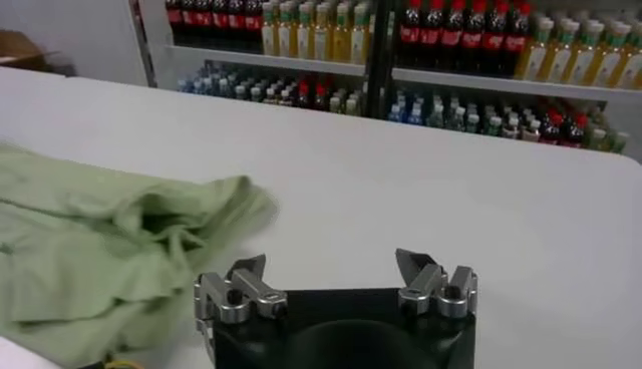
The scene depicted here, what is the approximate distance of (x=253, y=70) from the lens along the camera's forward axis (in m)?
1.651

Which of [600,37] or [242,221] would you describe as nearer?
[242,221]

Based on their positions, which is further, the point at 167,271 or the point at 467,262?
the point at 467,262

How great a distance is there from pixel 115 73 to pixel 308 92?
172.1cm

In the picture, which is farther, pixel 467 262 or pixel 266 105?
pixel 266 105

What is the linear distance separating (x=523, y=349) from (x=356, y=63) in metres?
1.174

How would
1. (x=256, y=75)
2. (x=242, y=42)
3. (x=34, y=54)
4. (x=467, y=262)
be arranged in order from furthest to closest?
1. (x=34, y=54)
2. (x=256, y=75)
3. (x=242, y=42)
4. (x=467, y=262)

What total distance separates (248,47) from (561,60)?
1144 mm

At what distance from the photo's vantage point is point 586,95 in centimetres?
111.6

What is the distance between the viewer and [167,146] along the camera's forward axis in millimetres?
527

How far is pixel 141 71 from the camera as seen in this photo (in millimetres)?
2259

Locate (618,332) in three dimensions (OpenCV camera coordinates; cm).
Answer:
(25.4, 12.5, 28.6)

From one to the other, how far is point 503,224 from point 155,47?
2375mm

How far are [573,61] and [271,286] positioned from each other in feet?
4.205

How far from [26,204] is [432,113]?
48.93 inches

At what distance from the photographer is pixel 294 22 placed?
50.54 inches

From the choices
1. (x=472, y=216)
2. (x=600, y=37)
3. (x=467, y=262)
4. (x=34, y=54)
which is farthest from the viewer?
(x=34, y=54)

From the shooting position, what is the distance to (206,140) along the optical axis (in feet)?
1.796

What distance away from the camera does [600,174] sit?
0.502 metres

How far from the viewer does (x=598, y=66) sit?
1.084m

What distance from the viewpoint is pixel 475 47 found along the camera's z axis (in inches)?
45.46

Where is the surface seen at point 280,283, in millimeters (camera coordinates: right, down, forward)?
(-42, 90, 317)

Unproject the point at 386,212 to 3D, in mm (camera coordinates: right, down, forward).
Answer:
(77, 29, 412)
